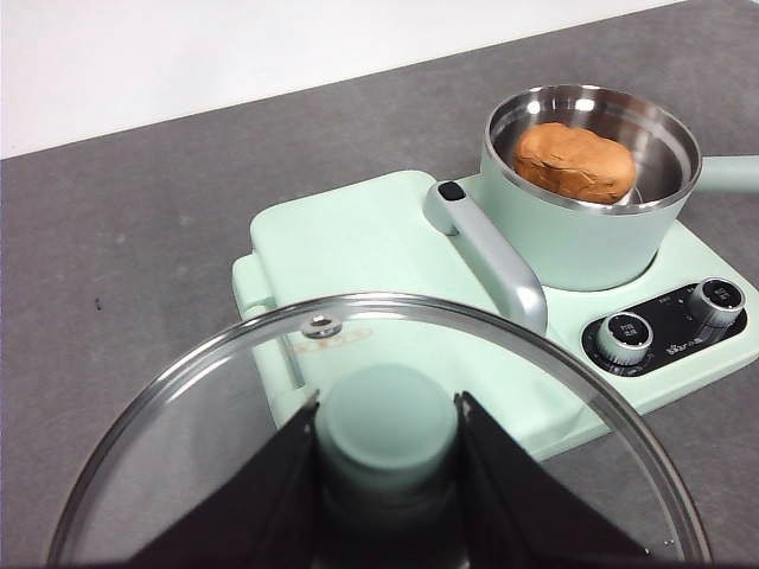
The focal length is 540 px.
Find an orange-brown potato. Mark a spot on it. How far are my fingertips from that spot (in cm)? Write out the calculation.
Where the fingertips would meet: pixel (392, 414), depth: about 12.3 cm
Orange-brown potato: pixel (574, 164), depth: about 40.5 cm
Ahead = object depth - fingertip depth = 40.5 - 12.3 = 28.2 cm
Right of the fingertips: about 13.8 cm
Down from the fingertips: about -12.0 cm
Total distance = sqrt(ahead^2 + right^2 + down^2) = sqrt(28.2^2 + 13.8^2 + (-12.0)^2) = 33.6 cm
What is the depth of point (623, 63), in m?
0.77
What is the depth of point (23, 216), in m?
0.57
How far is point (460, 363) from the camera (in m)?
0.20
